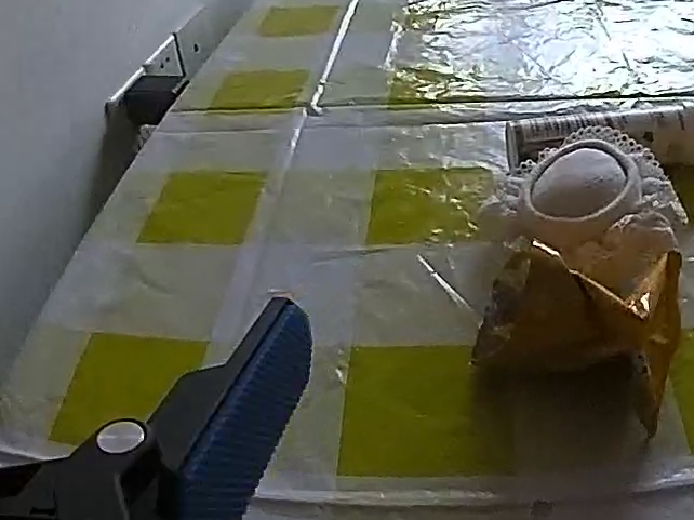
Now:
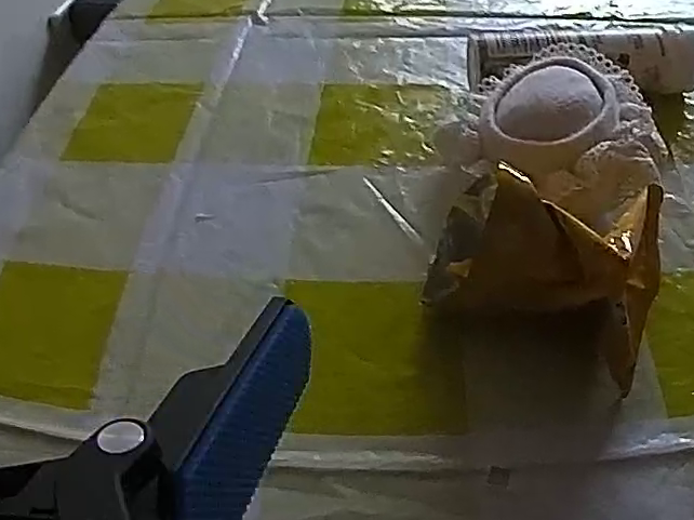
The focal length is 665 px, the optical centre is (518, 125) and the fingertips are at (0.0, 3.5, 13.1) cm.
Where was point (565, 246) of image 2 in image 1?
[591, 308]
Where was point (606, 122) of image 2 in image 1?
[630, 197]
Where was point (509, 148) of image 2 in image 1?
[544, 225]
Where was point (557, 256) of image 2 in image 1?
[585, 318]
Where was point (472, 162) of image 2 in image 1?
[512, 238]
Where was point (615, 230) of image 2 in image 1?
[636, 293]
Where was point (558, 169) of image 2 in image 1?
[587, 241]
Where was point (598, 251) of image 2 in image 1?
[619, 312]
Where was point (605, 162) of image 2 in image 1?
[629, 234]
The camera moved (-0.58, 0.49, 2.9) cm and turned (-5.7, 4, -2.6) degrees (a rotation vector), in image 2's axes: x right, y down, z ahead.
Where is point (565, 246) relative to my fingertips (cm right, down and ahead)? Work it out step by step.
Match in image 1: (591, 308)
Lens distortion: small
Without the rotation = (591, 308) rotated by (5.7, -4, 2.6) degrees = (537, 240)
Disparity in x = 537 - 565 = -28 px
Pixels from centre = 537 - 518 = 19 px
Depth = (focal length × move right - pixels from centre × move ahead) / disparity = (665 × (-0.58) - 19 × 2.9) / (-28) = (-385.7 - 55.1) / (-28) = -440.8 / (-28) = 15.7 cm
Right of the camera = (x - centre x) × depth / focal length = (565 - 518) × 15.7 / 665 = 1.1 cm
Down from the camera = (y - centre y) × depth / focal length = (246 - 125) × 15.7 / 665 = 2.9 cm
From the fingertips = (right, down, depth) - fingertips = (1.1, 2.9, 15.7) - (0.0, 3.5, 13.1) = (1.1, -0.6, 2.6) cm
Between the fingers? no
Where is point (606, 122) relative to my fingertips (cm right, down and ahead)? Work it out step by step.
Match in image 1: (630, 197)
Lens distortion: small
Without the rotation = (630, 197) rotated by (5.7, -4, 2.6) degrees = (580, 134)
Disparity in x = 580 - 606 = -26 px
Pixels from centre = 580 - 518 = 62 px
Depth = (focal length × move right - pixels from centre × move ahead) / disparity = (665 × (-0.58) - 62 × 2.9) / (-26) = (-385.7 - 179.8) / (-26) = -565.5 / (-26) = 21.8 cm
Right of the camera = (x - centre x) × depth / focal length = (606 - 518) × 21.8 / 665 = 2.9 cm
Down from the camera = (y - centre y) × depth / focal length = (122 - 125) × 21.8 / 665 = -0.1 cm
From the fingertips = (right, down, depth) - fingertips = (2.9, -0.1, 21.8) - (0.0, 3.5, 13.1) = (2.9, -3.6, 8.7) cm
Between the fingers? no
